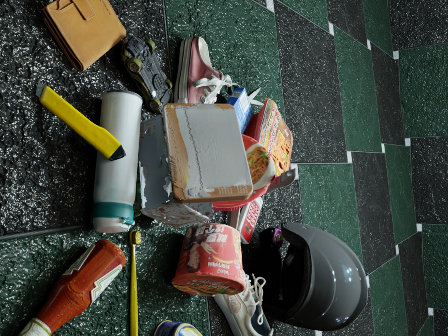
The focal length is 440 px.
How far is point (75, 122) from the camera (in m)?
0.65
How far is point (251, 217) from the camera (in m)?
1.06
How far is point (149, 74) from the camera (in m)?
0.79
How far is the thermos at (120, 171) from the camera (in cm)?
71.1
